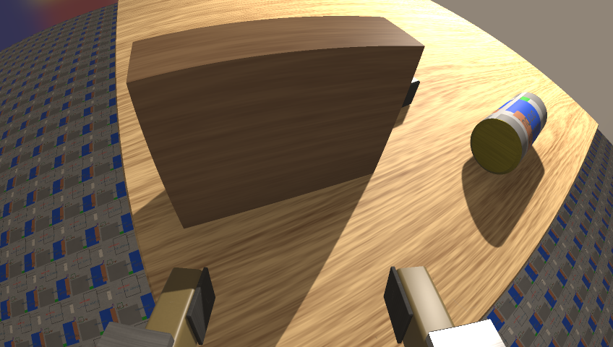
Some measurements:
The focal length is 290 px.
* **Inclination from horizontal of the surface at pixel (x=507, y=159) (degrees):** 90
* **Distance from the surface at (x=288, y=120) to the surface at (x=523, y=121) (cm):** 22.1
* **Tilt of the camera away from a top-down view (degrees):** 40
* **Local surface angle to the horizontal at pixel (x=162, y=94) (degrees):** 90
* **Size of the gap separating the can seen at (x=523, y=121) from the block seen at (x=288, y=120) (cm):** 10.4
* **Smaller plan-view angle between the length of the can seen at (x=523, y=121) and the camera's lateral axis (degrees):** 36
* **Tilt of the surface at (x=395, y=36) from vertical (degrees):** 90
